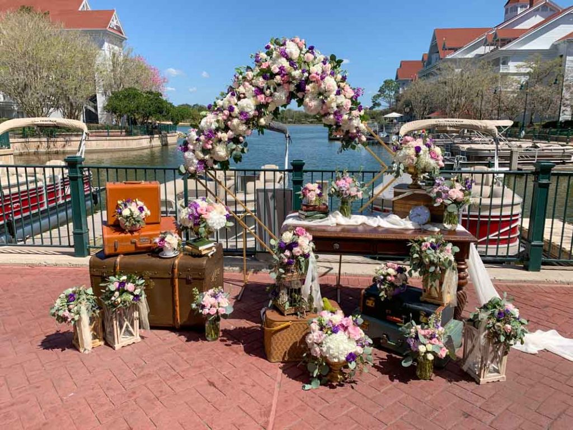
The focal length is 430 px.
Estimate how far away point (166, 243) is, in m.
4.332
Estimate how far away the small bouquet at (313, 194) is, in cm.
480.1
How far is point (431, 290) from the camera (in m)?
3.926
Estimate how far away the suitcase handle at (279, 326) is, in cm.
375.2
